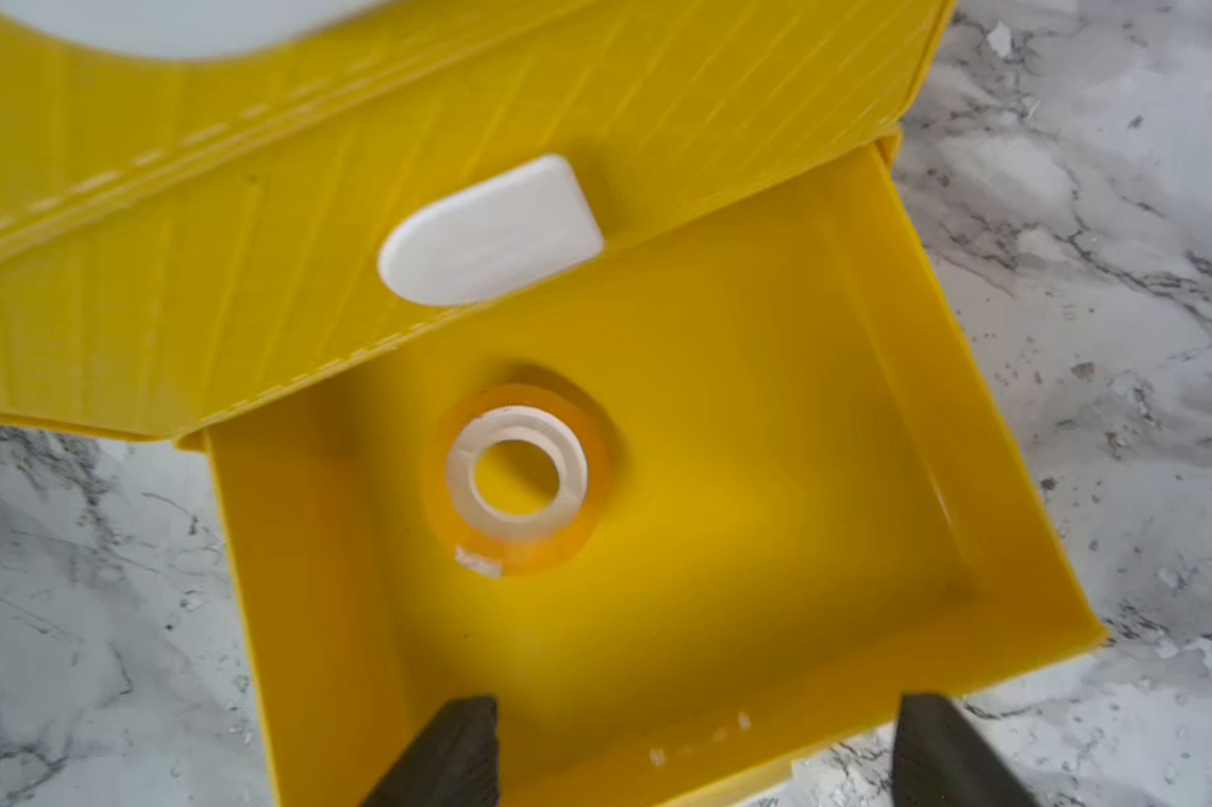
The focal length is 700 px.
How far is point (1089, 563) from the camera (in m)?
0.209
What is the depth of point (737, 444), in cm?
22.4
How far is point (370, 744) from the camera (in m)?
0.189
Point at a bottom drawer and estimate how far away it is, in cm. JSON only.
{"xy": [820, 559], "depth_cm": 21.4}
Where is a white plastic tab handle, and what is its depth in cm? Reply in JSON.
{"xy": [514, 228], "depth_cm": 12.0}
